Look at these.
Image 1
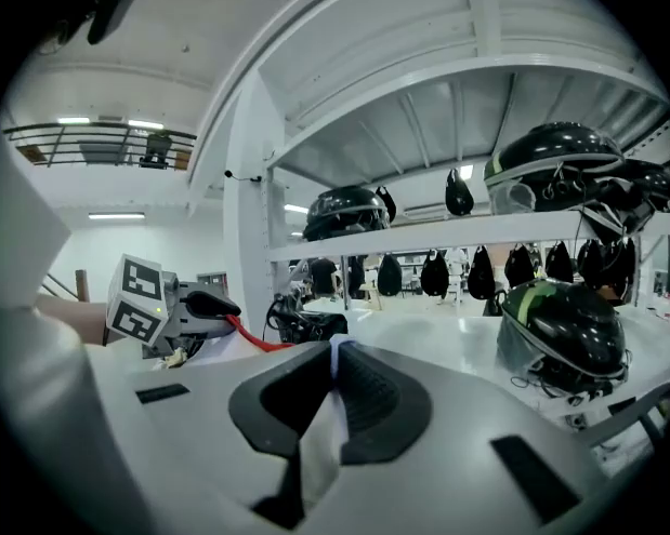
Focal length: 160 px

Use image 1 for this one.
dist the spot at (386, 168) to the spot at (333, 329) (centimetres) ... 85.8
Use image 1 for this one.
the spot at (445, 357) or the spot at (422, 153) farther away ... spot at (422, 153)
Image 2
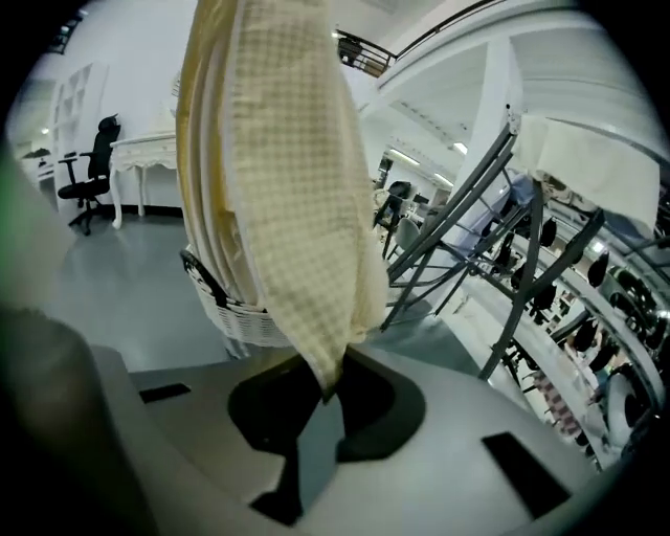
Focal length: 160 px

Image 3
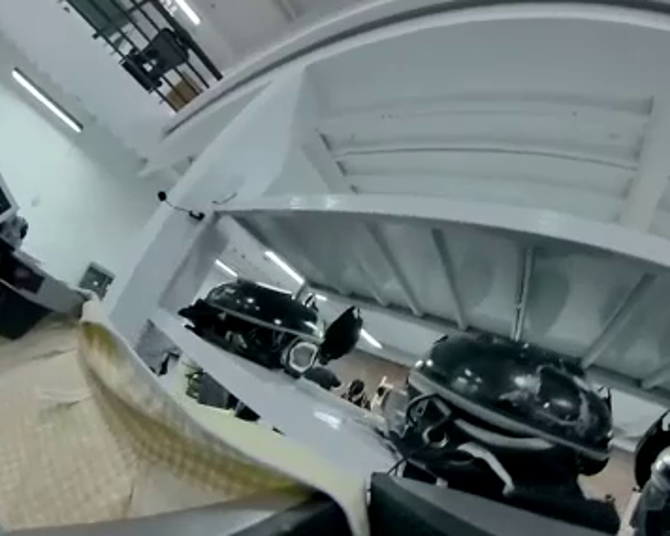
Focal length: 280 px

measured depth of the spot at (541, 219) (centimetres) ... 37.0
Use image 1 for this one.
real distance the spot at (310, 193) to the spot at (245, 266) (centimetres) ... 304.8
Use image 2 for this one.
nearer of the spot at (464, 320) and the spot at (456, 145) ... spot at (464, 320)
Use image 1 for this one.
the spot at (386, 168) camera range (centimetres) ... 79.6
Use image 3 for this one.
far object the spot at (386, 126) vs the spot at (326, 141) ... spot at (326, 141)
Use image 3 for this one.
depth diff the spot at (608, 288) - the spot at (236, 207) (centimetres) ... -53.7
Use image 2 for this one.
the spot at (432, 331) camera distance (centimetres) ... 85.5
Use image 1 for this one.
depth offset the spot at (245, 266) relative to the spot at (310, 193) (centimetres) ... -260.7
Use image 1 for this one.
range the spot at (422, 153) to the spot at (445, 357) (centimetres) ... 87.8
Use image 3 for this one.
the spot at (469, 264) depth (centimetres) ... 60.0
